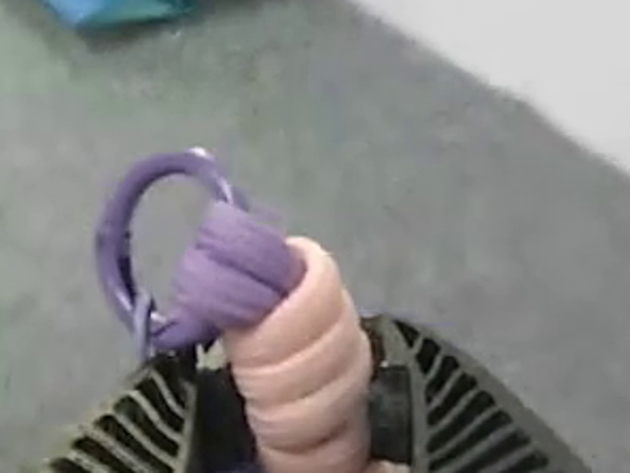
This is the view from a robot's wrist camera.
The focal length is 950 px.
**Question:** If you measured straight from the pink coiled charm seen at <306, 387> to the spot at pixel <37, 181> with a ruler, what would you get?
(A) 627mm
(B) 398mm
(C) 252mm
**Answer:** B

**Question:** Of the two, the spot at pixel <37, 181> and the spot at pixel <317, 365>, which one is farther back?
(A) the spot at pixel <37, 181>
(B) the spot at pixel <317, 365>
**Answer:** A

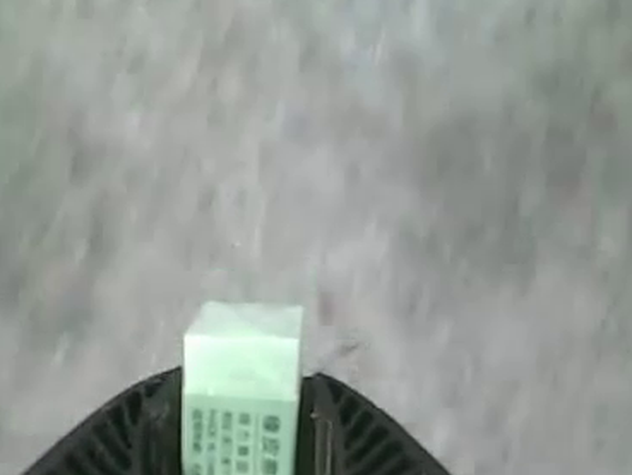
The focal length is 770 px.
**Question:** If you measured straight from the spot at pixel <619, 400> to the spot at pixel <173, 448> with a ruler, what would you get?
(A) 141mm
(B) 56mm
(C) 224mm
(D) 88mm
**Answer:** A

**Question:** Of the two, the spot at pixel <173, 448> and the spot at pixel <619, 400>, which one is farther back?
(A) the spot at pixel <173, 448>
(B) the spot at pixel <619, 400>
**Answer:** B

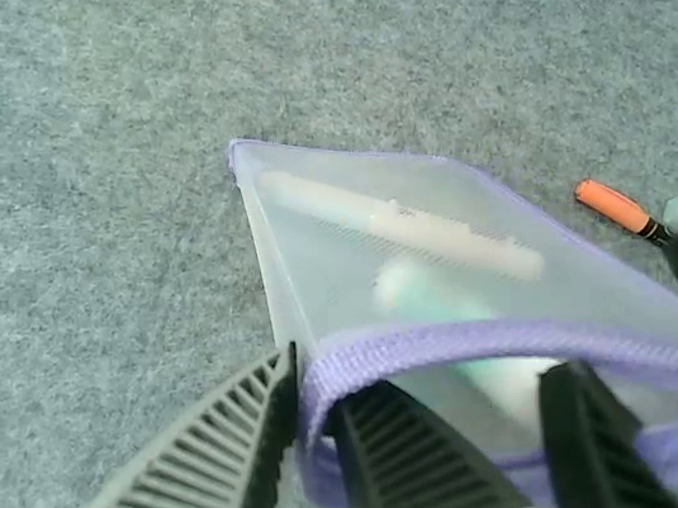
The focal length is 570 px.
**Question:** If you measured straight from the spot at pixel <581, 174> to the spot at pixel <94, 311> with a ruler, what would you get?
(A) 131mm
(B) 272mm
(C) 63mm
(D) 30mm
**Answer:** B

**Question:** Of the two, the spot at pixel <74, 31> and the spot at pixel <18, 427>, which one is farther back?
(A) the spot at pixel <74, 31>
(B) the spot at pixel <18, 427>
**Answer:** A

